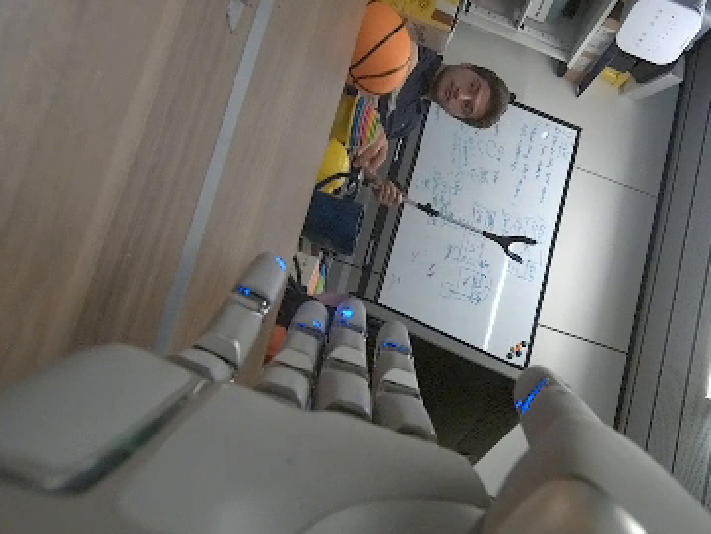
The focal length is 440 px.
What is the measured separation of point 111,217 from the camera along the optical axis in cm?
19.8

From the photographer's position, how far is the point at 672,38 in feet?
5.865

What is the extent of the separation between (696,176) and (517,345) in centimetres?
130.4

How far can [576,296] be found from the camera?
2296 millimetres

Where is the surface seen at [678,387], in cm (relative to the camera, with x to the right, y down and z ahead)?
(149.4, 51.1, 175.4)

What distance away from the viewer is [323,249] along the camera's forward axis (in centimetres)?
74.0

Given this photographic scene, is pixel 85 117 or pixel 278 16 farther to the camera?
pixel 278 16

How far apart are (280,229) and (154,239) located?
0.220m

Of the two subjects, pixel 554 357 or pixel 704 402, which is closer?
pixel 704 402

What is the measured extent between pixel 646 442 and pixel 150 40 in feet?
7.845

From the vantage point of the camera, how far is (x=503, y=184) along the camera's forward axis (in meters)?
2.127

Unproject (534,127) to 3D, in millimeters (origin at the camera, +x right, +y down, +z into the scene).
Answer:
(920, -656, 2162)

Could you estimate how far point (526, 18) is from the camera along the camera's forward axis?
7.707ft

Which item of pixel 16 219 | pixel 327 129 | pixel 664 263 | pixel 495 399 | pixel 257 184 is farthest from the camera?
pixel 664 263

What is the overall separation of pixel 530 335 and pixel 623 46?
1327 millimetres

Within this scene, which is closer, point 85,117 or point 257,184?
point 85,117

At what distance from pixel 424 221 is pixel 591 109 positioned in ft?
4.331

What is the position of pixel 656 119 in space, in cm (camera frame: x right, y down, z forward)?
(183.2, -83.5, 245.3)

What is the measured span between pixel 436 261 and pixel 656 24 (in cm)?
134.9

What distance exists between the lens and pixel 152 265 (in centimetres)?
23.8

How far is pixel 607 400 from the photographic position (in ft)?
7.152

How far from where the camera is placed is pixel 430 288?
205.5cm

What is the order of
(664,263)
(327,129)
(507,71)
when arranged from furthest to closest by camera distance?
(507,71) → (664,263) → (327,129)
